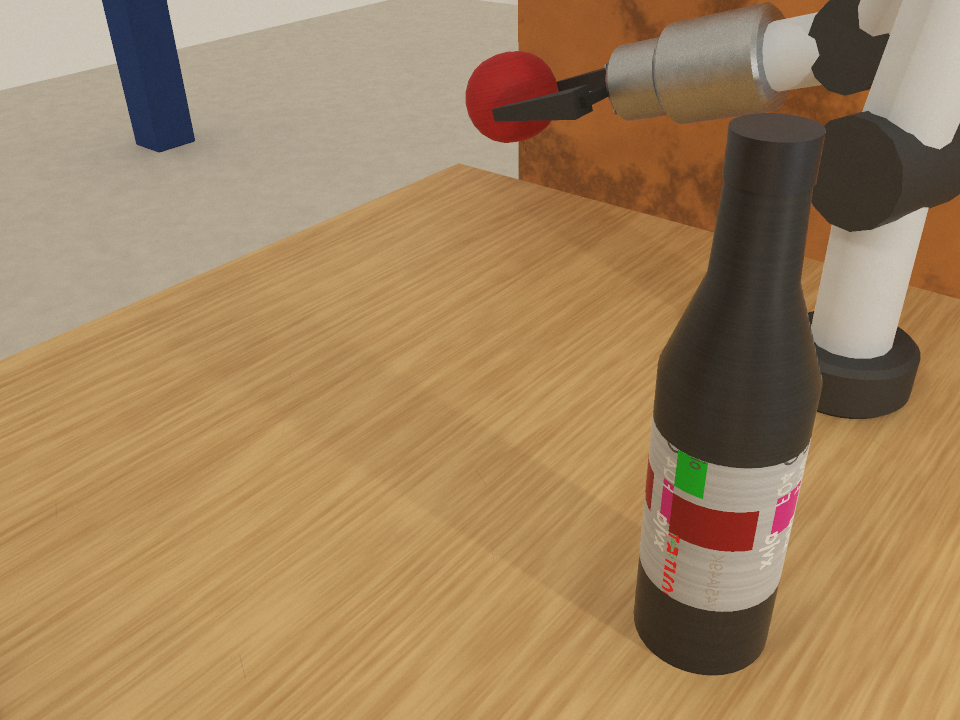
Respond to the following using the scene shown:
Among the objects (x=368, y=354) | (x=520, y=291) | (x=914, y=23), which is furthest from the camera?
(x=520, y=291)

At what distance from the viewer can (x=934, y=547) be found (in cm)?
44.3

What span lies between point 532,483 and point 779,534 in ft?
0.56

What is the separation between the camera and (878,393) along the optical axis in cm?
52.0

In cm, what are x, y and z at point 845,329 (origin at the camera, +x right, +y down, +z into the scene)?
(21.5, -1.8, 52.1)

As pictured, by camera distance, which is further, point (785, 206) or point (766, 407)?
point (766, 407)

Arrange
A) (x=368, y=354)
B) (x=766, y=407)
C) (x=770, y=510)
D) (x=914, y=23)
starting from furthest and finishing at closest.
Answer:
(x=368, y=354)
(x=914, y=23)
(x=770, y=510)
(x=766, y=407)

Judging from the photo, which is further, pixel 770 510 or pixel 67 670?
pixel 67 670

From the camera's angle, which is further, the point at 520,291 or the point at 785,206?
the point at 520,291

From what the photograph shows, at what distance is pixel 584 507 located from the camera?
0.47m

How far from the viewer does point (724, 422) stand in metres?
0.31

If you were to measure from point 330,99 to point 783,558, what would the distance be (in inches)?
154.92

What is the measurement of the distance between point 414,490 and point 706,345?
0.744 feet

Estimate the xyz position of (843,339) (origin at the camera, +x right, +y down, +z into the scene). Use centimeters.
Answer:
(21.6, -1.2, 52.5)

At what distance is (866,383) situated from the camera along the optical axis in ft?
1.69

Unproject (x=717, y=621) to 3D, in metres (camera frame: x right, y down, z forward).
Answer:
(0.098, 0.108, 0.364)

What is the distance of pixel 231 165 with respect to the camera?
3301 millimetres

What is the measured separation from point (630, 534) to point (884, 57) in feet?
0.91

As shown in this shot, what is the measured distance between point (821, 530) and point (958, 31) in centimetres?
25.1

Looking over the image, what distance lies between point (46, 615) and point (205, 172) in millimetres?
3046

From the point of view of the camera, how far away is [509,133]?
2.488 feet

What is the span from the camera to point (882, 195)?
0.46 meters

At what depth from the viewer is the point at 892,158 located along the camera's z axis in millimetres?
448
